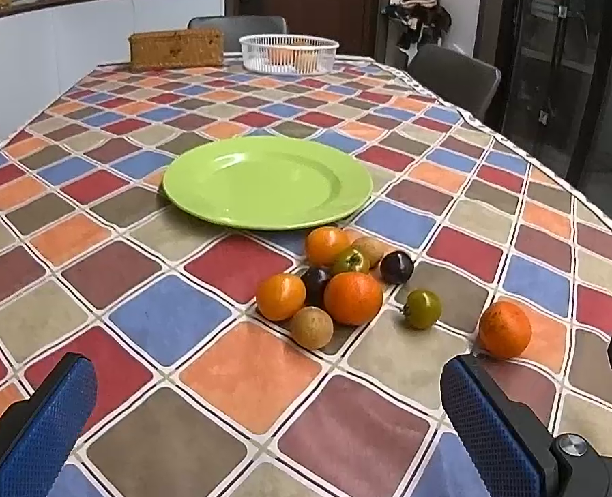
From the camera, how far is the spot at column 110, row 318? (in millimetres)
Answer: Approx. 275 millimetres.
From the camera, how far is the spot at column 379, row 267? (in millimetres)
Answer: Approx. 348 millimetres.
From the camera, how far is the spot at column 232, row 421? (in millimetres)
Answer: Approx. 221 millimetres.
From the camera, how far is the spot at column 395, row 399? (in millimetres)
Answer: Approx. 242 millimetres.
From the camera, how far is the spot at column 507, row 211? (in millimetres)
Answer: Approx. 461 millimetres.
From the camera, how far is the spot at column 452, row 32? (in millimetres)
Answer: Approx. 2045 millimetres.
